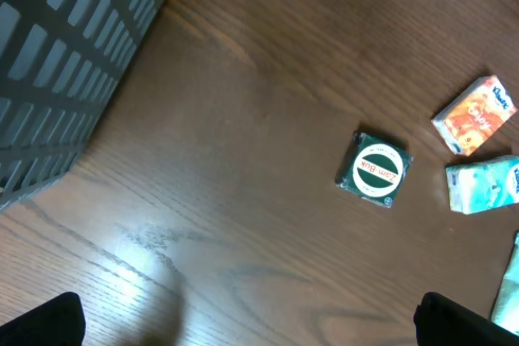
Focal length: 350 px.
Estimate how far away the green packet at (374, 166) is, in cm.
36.8
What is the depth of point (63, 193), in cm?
36.4
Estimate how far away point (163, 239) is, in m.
0.379
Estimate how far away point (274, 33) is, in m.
0.361
